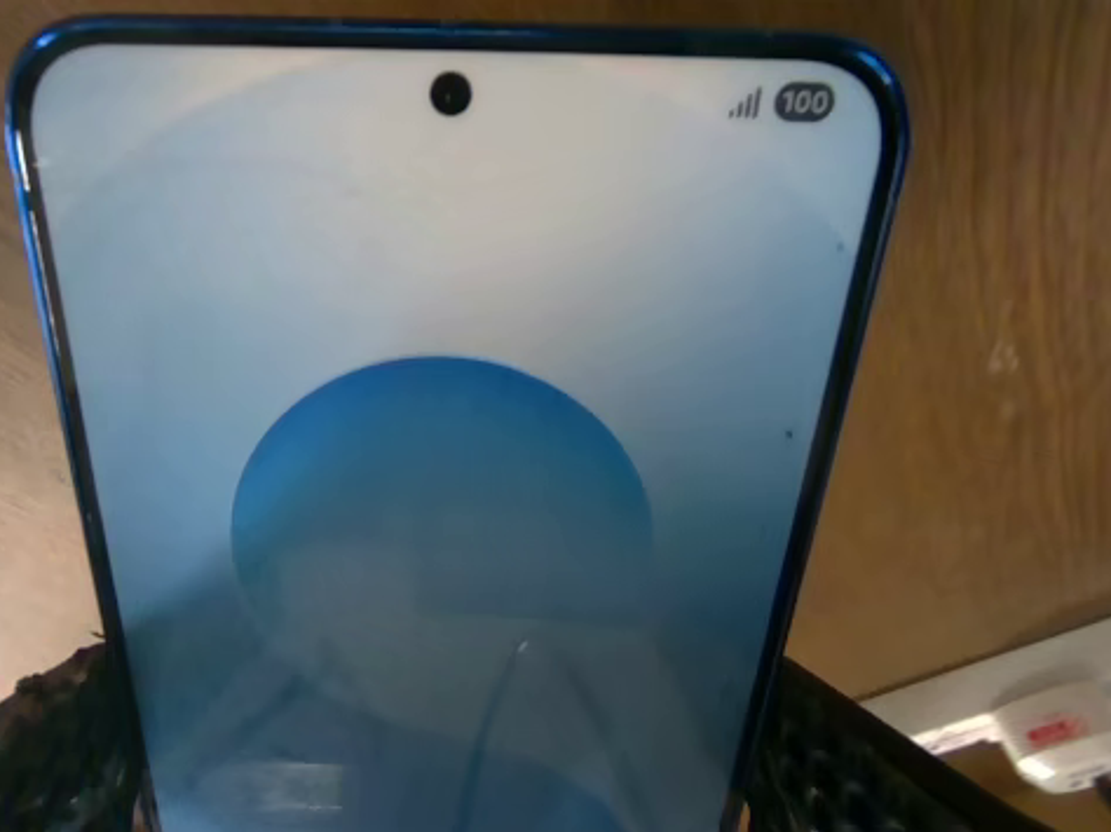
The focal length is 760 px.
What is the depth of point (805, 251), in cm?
6.6
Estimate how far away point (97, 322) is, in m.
0.07
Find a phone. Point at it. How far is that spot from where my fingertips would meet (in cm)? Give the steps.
Where the fingertips would meet: pixel (448, 693), depth: about 9.5 cm
Phone: pixel (458, 261), depth: about 6.7 cm
Ahead = object depth - fingertip depth = 6.7 - 9.5 = -2.8 cm
Right of the fingertips: about 0.1 cm
Down from the fingertips: about -4.8 cm
Total distance = sqrt(ahead^2 + right^2 + down^2) = sqrt((-2.8)^2 + 0.1^2 + (-4.8)^2) = 5.6 cm
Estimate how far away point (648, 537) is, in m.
0.08
